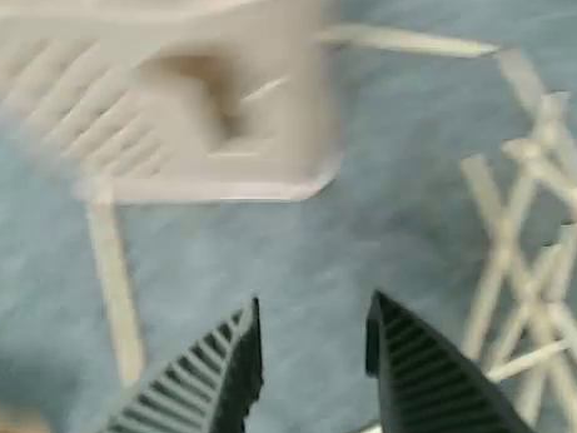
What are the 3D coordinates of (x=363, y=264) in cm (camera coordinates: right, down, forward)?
(3.5, 2.2, 26.4)

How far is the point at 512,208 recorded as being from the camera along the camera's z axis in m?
0.271

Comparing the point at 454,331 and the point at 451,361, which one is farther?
the point at 454,331

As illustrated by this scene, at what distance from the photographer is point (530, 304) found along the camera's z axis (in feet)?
0.856

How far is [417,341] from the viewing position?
0.362ft

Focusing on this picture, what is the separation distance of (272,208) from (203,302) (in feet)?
0.179

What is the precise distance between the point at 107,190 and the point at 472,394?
0.767 ft

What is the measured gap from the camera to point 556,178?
0.274 meters

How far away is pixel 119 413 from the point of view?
9.1 cm

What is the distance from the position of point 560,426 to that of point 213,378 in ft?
0.694

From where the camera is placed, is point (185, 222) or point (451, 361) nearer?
point (451, 361)

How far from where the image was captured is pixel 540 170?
274 millimetres

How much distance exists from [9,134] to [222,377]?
9.79 inches

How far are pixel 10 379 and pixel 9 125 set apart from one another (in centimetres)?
12.7

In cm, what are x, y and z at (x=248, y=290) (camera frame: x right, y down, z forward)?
(-1.9, 3.5, 26.6)

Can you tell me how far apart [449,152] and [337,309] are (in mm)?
94

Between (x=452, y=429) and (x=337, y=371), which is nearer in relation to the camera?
(x=452, y=429)

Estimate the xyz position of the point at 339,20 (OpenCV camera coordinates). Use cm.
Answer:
(2.7, -10.3, 29.8)

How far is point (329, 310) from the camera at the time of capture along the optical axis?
0.852 ft

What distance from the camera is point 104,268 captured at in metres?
0.277

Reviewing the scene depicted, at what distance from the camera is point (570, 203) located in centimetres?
27.1
